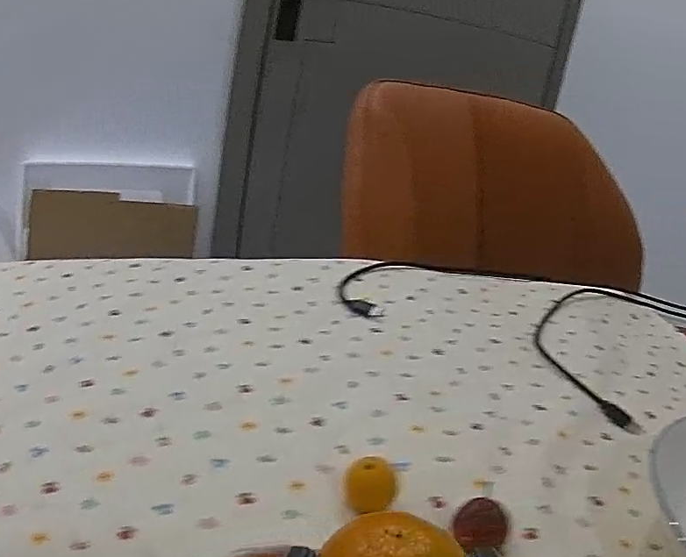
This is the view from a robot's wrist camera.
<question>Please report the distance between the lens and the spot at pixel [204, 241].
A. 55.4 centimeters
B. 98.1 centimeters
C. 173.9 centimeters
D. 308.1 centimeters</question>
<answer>C.</answer>
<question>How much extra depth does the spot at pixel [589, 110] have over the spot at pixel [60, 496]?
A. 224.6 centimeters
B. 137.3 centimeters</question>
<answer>B.</answer>
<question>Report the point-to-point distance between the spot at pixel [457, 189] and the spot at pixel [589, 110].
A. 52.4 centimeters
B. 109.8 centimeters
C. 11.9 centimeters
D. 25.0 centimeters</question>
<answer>B.</answer>
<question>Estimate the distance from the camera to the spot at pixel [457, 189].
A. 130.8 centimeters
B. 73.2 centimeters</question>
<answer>B.</answer>
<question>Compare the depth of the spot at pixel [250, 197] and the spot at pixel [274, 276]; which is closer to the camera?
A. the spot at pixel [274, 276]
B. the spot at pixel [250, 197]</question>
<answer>A.</answer>
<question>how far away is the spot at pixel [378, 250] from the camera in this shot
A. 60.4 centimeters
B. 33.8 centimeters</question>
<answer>A.</answer>
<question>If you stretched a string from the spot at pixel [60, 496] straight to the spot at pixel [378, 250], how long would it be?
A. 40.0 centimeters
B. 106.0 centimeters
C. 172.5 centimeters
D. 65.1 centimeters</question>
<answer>A.</answer>
